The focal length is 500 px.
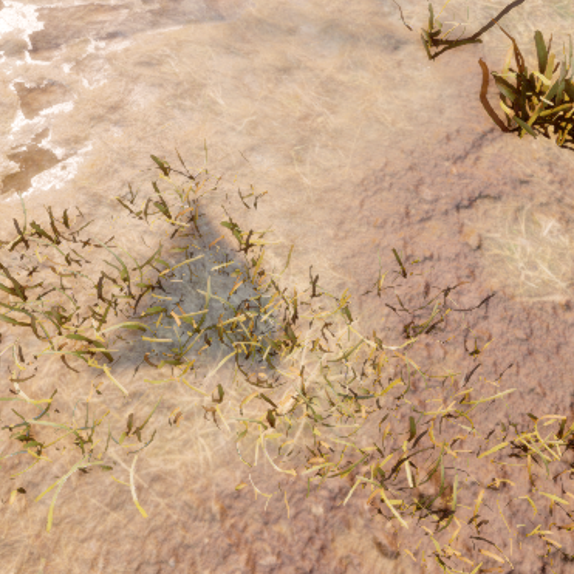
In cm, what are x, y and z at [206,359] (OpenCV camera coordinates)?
(-54, 48, 360)

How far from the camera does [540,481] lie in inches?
136

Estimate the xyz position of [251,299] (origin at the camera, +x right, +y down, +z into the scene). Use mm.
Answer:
(-242, 68, 3600)

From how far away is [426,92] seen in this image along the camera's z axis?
4847mm

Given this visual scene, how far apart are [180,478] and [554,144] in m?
4.50

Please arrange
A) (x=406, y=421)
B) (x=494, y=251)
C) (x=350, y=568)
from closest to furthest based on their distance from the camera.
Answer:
1. (x=350, y=568)
2. (x=406, y=421)
3. (x=494, y=251)

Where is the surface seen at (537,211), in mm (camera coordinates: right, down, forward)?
(2325, -708, 4352)

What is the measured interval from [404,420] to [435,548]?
76 centimetres

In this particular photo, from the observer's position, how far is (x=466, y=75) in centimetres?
498

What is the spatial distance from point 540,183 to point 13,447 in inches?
184

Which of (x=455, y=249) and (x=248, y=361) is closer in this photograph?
(x=248, y=361)

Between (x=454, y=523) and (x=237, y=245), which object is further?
(x=237, y=245)

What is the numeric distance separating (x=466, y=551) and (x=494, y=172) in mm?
3114

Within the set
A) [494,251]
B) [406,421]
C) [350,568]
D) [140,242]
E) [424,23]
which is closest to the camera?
[350,568]

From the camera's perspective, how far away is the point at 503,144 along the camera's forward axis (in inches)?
182

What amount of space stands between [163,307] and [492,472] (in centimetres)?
256

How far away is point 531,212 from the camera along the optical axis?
4336 millimetres

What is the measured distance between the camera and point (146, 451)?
3.37 metres

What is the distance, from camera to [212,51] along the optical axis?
4.78 metres

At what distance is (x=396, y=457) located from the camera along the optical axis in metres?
3.42

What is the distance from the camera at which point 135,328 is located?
344 centimetres

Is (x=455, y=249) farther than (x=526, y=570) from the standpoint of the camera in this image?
Yes

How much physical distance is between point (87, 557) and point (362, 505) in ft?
5.33
